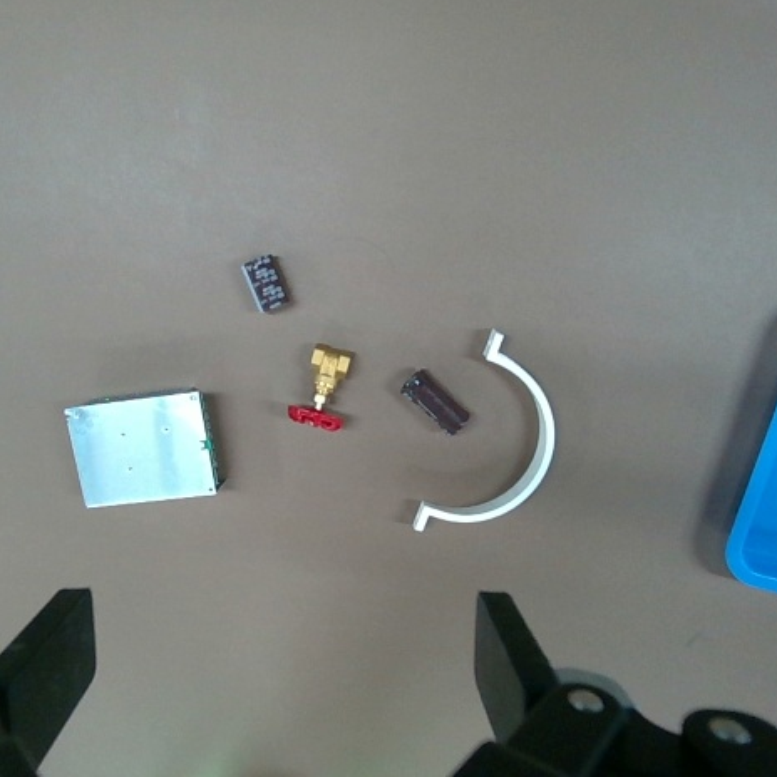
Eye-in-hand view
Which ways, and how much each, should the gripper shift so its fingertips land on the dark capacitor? 10.8 cm right; 0.5 cm up; 42.4 cm forward
